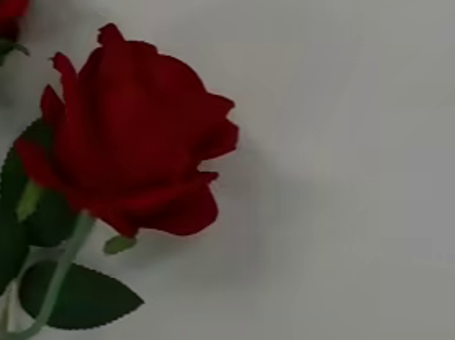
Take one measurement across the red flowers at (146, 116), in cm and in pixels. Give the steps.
True span ≈ 6.2 cm
Edge pixels: (90, 217), (177, 61)
Span in pixels = √((177 - 90)² + (217 - 61)²) = 179 px
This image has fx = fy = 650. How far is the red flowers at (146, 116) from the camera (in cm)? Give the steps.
Distance from the camera = focal length × true span / span in pixels = 650 × 6.2 / 179 = 22.5 cm
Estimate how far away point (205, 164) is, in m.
0.281
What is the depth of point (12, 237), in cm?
28.5
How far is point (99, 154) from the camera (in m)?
0.223
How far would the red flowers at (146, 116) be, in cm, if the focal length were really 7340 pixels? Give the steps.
Distance from the camera = focal length × true span / span in pixels = 7340 × 6.2 / 179 = 254.2 cm
